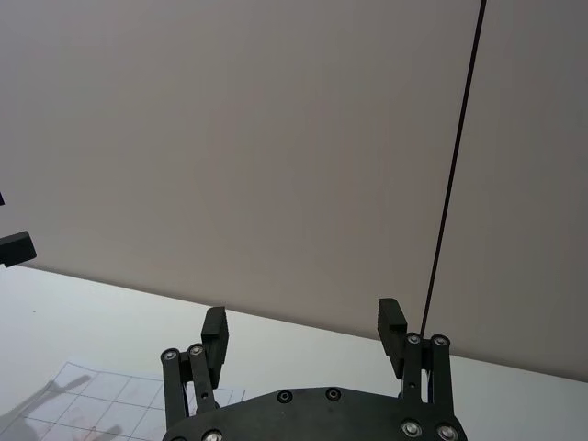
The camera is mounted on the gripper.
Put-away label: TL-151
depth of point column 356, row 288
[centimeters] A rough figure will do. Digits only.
44
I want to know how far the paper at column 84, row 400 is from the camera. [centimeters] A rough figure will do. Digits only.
37
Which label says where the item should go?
TL-151
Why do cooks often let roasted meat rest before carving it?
Resting helps the meat keep more of its juices when it is cut.
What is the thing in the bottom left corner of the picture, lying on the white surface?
A white sheet with grid lines
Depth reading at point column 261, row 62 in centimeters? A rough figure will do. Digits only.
37
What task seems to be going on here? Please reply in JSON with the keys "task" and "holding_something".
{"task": "unclear; the gripper is open above a mostly bare white surface", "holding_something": false}
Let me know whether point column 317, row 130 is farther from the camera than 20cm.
Yes
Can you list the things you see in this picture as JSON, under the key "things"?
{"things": ["black two-fingered gripper", "white surface", "sheet with a grid of lines", "plain pale wall or panel", "thin black line or cable", "dark object at the left edge"]}
